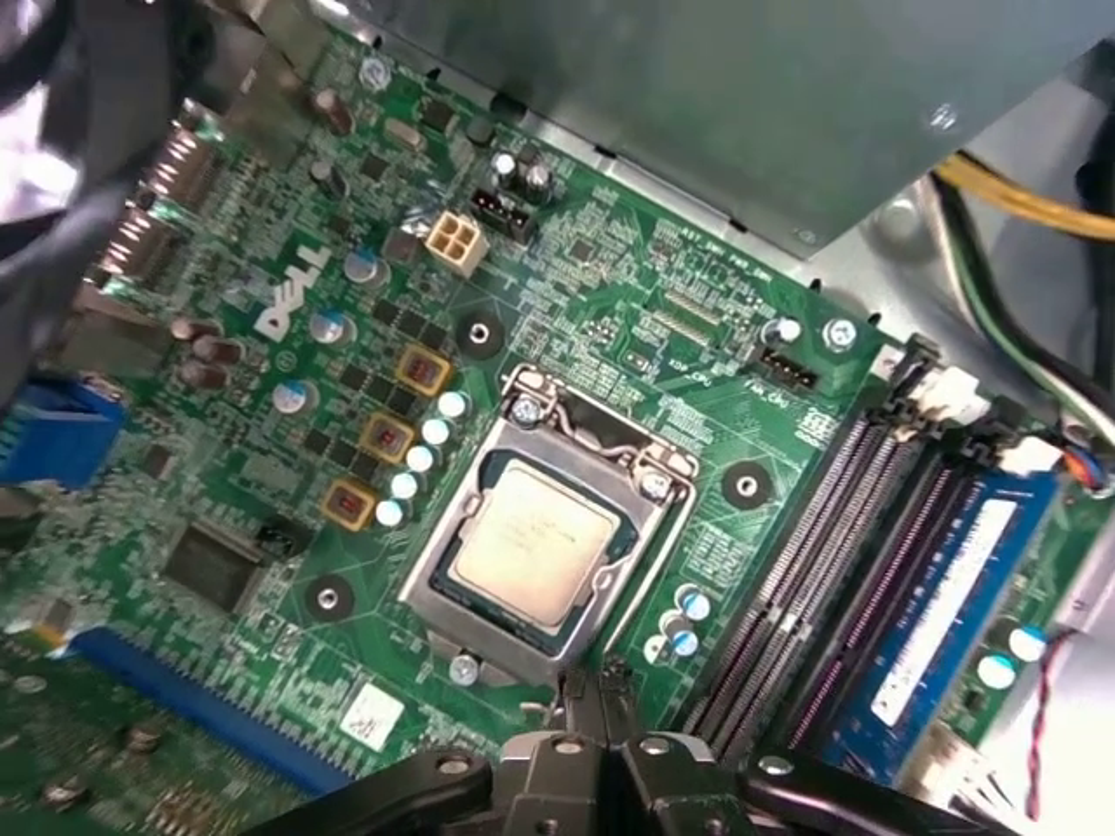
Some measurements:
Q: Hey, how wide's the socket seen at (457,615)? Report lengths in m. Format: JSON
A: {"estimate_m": 0.053}
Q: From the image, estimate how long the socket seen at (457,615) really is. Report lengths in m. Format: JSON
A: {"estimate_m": 0.075}
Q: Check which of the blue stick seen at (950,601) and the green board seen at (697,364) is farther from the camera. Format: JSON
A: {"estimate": "green board"}
